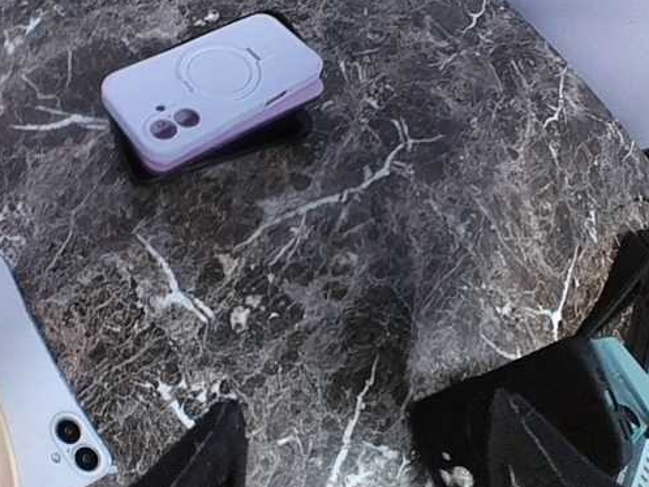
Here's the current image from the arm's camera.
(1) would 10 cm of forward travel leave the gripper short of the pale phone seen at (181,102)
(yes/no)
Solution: Yes
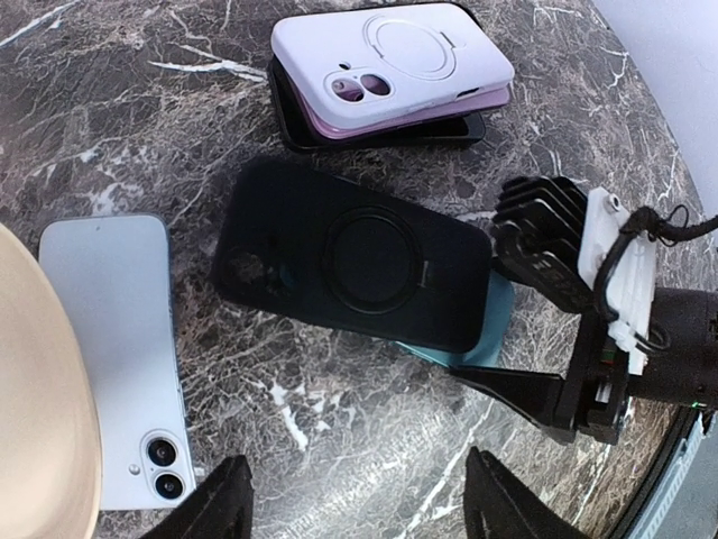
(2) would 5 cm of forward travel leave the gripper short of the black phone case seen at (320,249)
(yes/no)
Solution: Yes
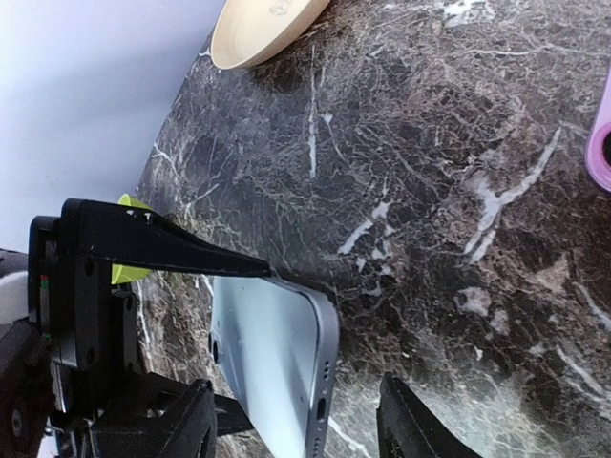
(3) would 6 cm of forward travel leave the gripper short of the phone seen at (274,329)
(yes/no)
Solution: No
